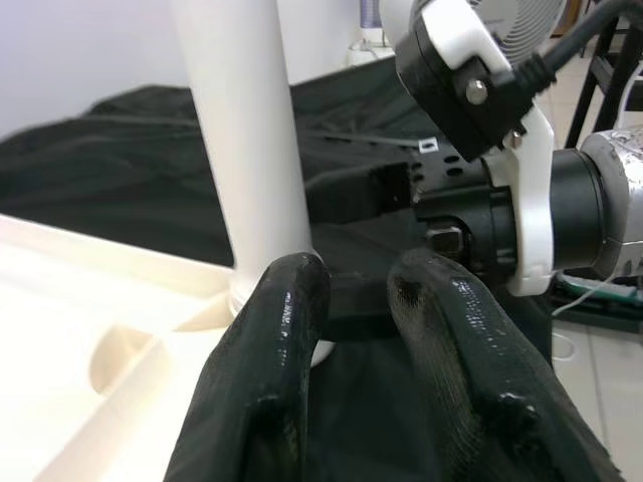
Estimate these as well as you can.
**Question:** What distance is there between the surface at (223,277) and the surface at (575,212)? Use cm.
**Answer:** Approximately 18.5 cm.

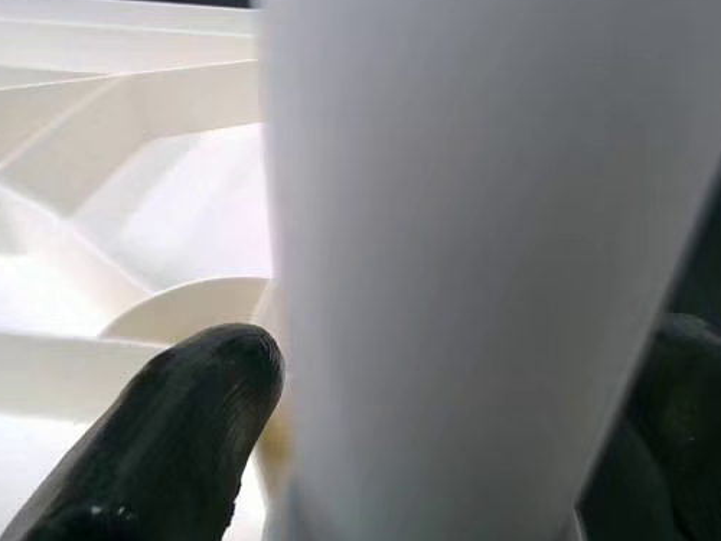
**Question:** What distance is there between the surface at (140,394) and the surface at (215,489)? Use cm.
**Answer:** Approximately 1.5 cm.

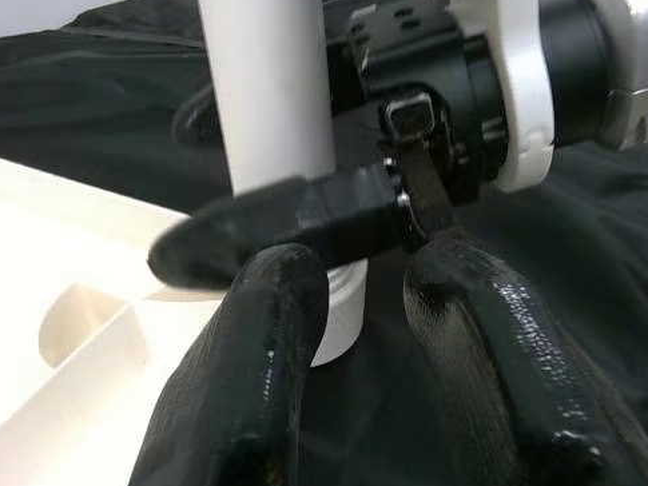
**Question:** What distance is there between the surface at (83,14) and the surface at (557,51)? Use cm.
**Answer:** Approximately 56.9 cm.

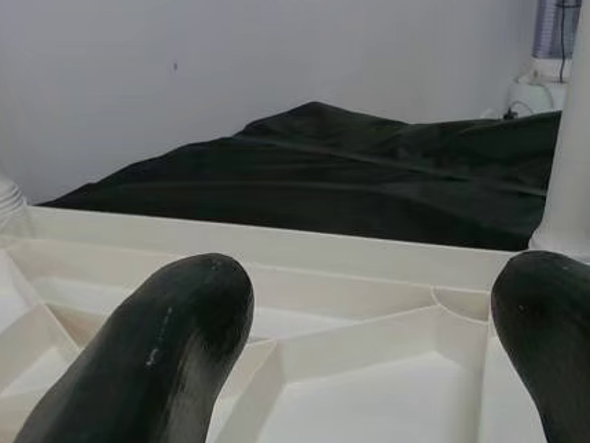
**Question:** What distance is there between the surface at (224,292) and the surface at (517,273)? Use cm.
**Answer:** Approximately 4.9 cm.

